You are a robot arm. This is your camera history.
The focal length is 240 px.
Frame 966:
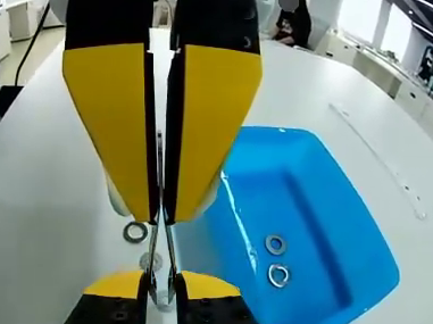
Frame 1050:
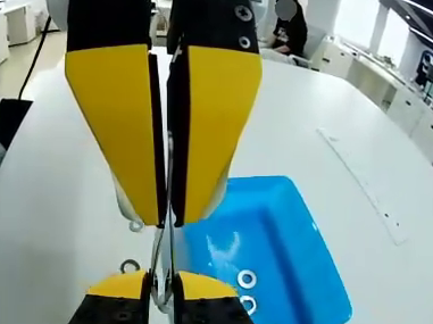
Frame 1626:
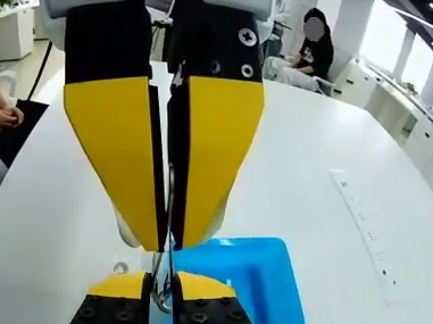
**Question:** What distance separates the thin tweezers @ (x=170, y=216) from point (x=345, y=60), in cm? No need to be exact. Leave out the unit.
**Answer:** 244

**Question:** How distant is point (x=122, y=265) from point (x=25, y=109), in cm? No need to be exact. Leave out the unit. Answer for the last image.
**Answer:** 83

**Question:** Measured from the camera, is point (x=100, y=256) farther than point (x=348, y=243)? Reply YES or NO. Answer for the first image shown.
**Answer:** NO.

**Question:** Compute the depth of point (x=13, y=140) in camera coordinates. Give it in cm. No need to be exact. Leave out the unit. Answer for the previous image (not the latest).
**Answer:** 26

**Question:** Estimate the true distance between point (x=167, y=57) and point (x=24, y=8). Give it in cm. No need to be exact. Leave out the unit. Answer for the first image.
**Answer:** 390

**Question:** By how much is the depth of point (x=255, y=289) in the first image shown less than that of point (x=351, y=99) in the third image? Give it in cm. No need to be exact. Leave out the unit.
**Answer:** 279

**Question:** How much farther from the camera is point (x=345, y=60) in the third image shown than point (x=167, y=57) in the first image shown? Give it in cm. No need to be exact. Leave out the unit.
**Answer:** 146

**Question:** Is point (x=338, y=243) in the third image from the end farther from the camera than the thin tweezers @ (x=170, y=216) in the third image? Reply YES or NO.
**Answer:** YES.

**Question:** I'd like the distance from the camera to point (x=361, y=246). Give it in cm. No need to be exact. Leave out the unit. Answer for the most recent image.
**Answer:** 33

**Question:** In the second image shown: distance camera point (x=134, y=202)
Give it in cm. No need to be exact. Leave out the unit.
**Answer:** 6

